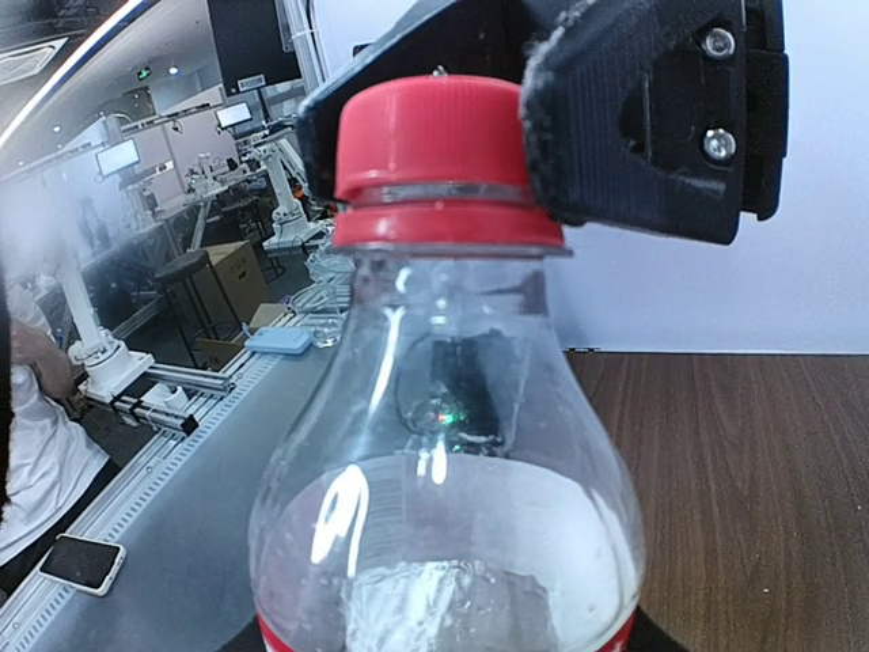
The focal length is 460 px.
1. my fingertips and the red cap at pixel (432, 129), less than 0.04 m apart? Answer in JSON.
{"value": false}
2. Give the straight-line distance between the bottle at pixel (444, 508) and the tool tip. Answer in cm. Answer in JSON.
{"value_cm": 4.8}
